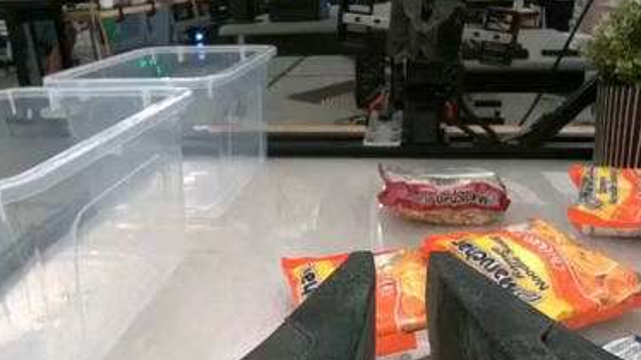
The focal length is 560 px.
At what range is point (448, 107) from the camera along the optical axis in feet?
2.550

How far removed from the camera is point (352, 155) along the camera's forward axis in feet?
2.457

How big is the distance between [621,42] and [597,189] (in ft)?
0.535

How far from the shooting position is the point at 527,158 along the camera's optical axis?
0.712 m

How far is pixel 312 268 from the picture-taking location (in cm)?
41.2

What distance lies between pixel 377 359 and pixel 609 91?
43.0 cm

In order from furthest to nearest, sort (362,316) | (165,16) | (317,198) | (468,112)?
(165,16)
(468,112)
(317,198)
(362,316)

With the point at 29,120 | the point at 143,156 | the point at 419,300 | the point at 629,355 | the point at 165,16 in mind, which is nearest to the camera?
the point at 629,355

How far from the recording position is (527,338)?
0.068 metres

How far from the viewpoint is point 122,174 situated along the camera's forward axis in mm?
374

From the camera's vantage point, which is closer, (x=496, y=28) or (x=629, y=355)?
(x=629, y=355)

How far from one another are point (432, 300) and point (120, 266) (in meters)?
0.337

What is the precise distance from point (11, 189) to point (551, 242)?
352 mm

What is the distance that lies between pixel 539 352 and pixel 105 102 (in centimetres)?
48.8

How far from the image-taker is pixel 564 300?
0.344 m

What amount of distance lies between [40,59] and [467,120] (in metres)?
3.944

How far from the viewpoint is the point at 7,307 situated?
0.942ft

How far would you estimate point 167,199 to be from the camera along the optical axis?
1.498 ft

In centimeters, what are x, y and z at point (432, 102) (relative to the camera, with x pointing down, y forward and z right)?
(-10.3, 72.9, 14.9)

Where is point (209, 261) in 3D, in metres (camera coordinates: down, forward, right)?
(0.072, 0.495, -0.096)

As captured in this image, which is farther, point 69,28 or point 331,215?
point 69,28

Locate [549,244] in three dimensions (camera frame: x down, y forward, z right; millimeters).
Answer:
(48, 407, 172)

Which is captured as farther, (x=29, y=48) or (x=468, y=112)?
(x=29, y=48)
